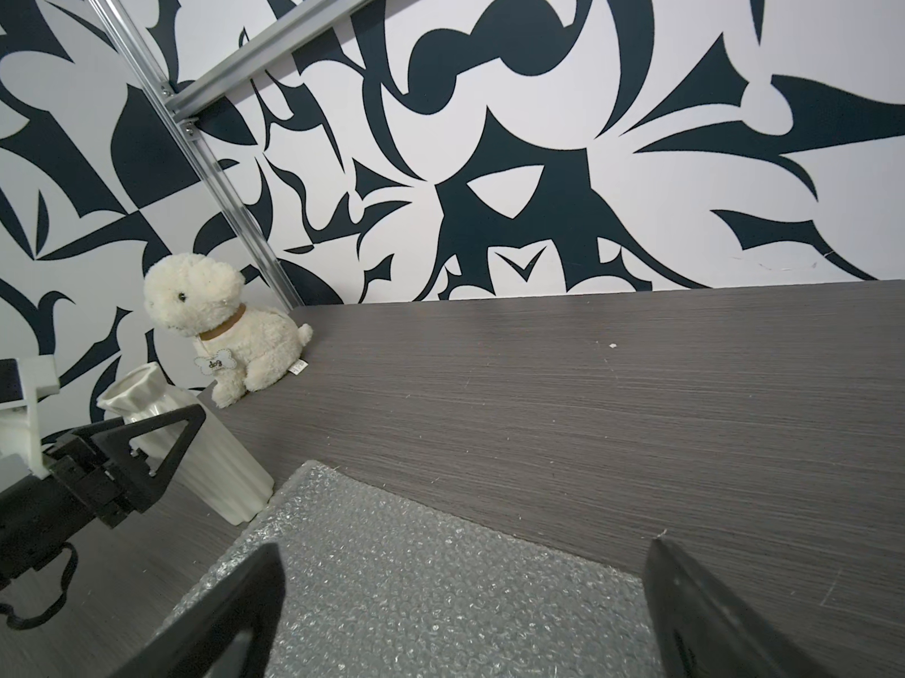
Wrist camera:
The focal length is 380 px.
In which lateral direction, left or right, does the bubble wrap at 415,594 sit relative to the gripper? Tell me briefly. -> Left, I think.
Looking at this frame, how far are the fingertips from the vase at 219,472, in inches? Answer in a sentence. -> I estimate 16 inches.
What up/down adjustment of the end effector, in its own frame, centers it on the bubble wrap at 415,594, in inches? Tell me briefly. -> Should be 8 inches down.
Is the bubble wrap at 415,594 beyond where the jaws end up after a 6 inches advance along their pointing direction? -> no
